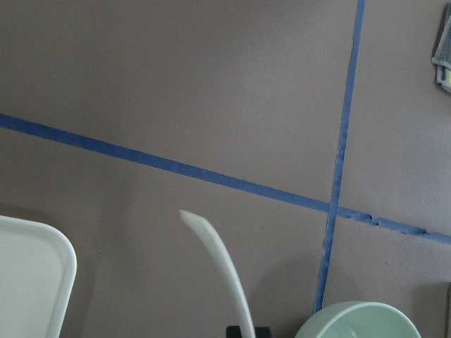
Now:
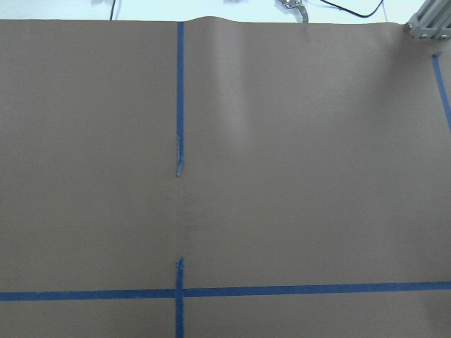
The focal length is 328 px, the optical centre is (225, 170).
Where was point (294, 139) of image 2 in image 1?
out of view
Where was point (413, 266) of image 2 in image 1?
[265, 165]
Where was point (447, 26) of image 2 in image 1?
out of view
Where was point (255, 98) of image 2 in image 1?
out of view
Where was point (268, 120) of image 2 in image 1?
out of view
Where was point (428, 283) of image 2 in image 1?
[276, 190]
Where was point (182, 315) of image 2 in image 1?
out of view
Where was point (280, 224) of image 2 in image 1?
[100, 50]
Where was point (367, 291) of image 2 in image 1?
[195, 177]
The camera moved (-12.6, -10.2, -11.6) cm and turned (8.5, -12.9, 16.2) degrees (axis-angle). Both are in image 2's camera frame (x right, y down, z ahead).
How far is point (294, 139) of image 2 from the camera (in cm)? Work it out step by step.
Same point in image 1: out of view, so can't triangulate
Estimated depth ≈ 45.2 cm
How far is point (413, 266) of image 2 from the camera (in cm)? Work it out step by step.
Same point in image 1: (265, 165)
Lens distortion: small
Without the rotation = (265, 165) rotated by (-8.5, 12.9, -16.2) degrees = (347, 192)
Parallax in y = 192 - 266 = -74 px
Pixels from centre = 192 - 170 = 22 px
Depth = (focal length × move down - pixels from centre × move ahead) / parallax = (328 × (-10.2) - 22 × (-11.6)) / (-74) = (-3345.6 - (-255.2)) / (-74) = -3090.4 / (-74) = 41.8 cm
